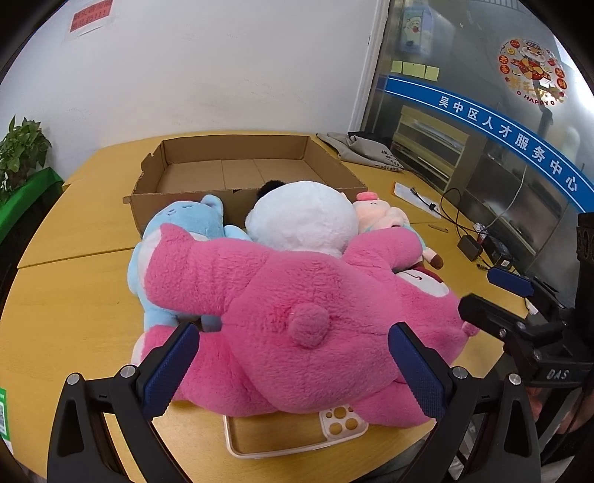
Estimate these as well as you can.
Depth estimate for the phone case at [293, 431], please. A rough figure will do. about 21 cm
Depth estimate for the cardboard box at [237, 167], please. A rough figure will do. about 63 cm
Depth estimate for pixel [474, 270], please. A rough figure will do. about 48 cm
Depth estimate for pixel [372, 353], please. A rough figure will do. about 16 cm
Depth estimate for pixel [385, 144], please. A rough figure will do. about 105 cm
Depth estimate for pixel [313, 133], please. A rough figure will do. about 108 cm
